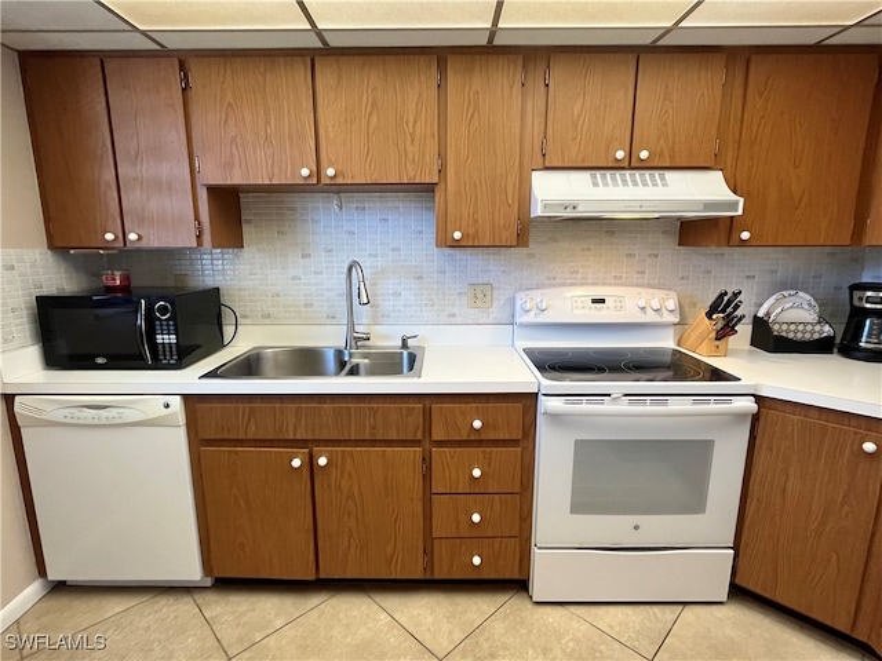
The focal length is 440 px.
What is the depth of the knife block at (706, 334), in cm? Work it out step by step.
Opposite edges: (677, 341), (729, 341)
Actual span ≈ 21.5 cm
Apparent span = 729 - 677 = 52 px
Distance = focal length * actual span / apparent span = 440 * 21.5 / 52 = 181.9 cm
